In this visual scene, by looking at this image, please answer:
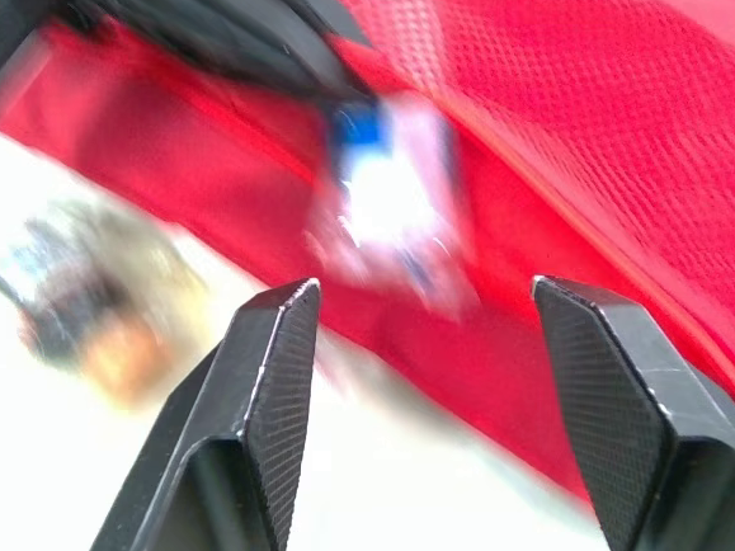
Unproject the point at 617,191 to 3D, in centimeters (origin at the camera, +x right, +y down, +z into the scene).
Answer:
(7.2, -2.4, 14.0)

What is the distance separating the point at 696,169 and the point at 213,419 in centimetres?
14.8

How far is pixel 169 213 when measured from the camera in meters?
0.136

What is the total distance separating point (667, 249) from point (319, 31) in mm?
107

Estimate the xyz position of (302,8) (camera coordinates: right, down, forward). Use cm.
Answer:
(-1.4, -5.9, 10.8)

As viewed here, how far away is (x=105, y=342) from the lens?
13.9cm

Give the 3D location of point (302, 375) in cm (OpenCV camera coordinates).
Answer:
(-1.1, 1.7, 8.4)

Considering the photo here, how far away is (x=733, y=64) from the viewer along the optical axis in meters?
0.150

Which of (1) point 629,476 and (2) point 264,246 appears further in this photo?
(2) point 264,246

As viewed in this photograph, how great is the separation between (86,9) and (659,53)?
6.42 inches

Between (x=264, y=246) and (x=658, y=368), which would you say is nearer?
(x=658, y=368)

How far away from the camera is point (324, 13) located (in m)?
0.111

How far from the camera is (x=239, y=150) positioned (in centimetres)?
13.9

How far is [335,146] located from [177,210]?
0.158ft

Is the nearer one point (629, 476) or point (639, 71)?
point (629, 476)

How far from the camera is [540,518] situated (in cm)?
12.3

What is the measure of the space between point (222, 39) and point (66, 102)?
0.216ft

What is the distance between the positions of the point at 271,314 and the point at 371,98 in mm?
68

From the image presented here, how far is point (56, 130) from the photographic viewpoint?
0.466 ft

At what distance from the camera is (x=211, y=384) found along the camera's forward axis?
0.216ft

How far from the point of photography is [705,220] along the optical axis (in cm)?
13.6
